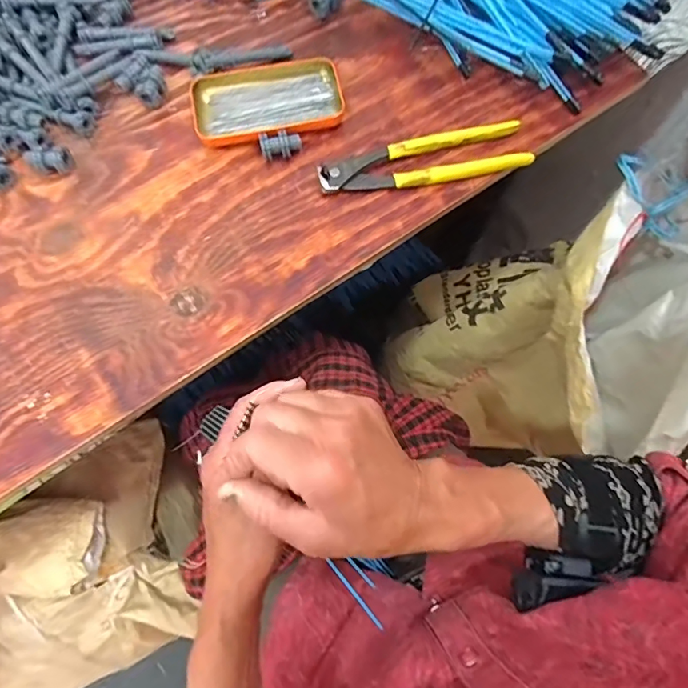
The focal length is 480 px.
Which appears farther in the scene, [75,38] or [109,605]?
[109,605]

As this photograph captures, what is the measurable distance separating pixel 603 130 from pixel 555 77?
0.47 m

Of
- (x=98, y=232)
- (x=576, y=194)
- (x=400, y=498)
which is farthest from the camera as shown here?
(x=576, y=194)

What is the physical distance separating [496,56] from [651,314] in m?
0.39

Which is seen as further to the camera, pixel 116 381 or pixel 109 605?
pixel 109 605

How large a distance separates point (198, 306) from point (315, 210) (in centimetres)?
14.0

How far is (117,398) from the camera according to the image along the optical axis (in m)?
0.40

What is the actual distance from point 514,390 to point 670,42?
547mm

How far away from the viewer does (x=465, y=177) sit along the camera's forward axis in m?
0.46

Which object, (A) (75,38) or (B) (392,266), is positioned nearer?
(A) (75,38)

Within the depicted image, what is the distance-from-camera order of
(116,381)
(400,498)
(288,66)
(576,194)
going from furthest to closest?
(576,194) → (288,66) → (116,381) → (400,498)

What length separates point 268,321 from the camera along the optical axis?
0.42 metres

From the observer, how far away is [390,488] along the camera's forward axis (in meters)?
0.27

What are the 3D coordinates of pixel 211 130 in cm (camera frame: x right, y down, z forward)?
(-13.0, -21.1, 46.8)

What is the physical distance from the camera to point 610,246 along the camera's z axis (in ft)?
1.83

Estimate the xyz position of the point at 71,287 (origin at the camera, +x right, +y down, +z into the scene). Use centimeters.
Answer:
(-24.5, -5.1, 42.7)

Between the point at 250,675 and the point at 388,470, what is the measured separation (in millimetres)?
179

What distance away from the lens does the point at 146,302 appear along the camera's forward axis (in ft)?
1.39

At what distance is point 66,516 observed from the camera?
60.1cm

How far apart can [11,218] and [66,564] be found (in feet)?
1.36

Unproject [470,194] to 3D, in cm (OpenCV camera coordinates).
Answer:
(12.4, -14.6, 46.5)

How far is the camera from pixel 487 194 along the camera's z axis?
1129mm

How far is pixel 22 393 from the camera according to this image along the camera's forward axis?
0.40m
